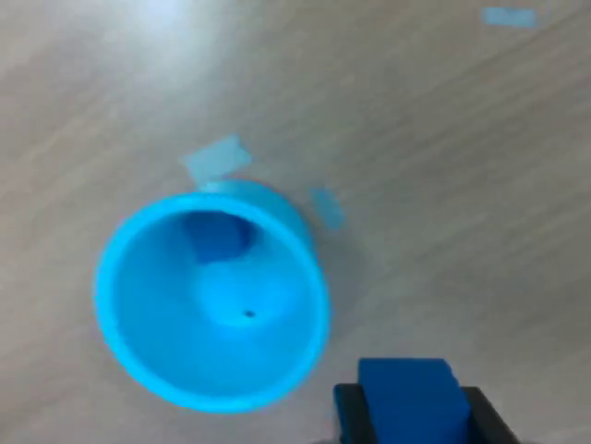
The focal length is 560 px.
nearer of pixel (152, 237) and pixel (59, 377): Pixel (152, 237)
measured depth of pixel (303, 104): 0.286 meters
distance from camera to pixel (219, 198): 0.226 meters
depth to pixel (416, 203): 0.297 meters
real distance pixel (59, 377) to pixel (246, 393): 0.147 meters
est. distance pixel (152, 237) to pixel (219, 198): 0.059 meters
